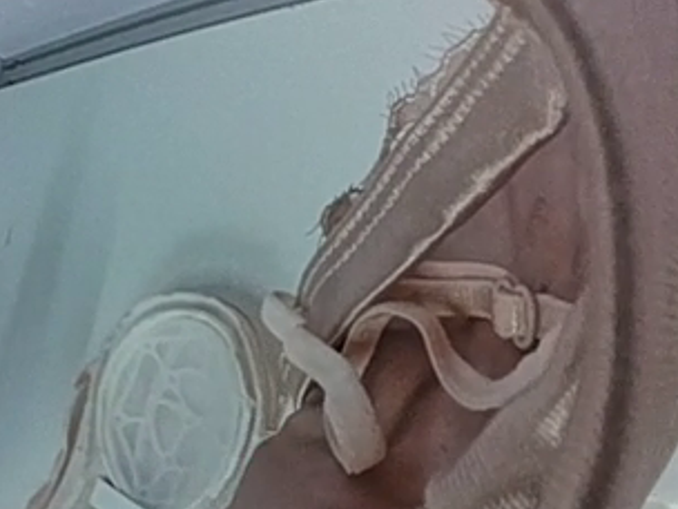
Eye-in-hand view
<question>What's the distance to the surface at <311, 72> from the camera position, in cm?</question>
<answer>55.6</answer>
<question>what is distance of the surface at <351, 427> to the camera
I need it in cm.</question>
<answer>11.8</answer>
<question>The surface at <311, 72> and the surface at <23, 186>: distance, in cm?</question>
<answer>35.5</answer>
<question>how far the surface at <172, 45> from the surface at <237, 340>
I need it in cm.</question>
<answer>31.5</answer>
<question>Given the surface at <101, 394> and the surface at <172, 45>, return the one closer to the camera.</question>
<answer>surface at <101, 394></answer>
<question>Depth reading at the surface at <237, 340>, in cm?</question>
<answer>47.6</answer>
